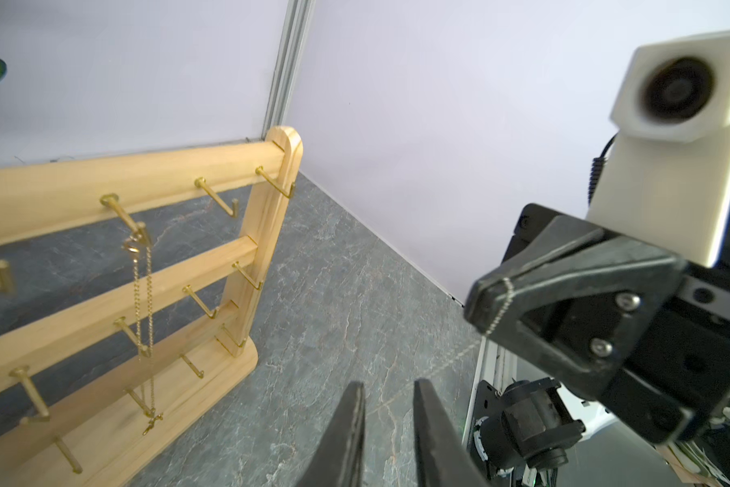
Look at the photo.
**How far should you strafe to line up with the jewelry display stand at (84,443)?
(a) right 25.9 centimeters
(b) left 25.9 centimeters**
b

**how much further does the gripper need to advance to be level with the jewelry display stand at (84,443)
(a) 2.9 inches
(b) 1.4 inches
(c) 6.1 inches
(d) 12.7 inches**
a

